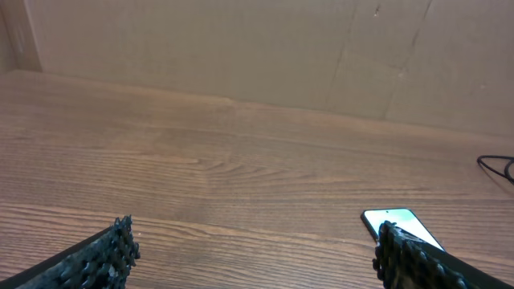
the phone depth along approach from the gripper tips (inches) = 7.8
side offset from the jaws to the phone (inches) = right 7.5
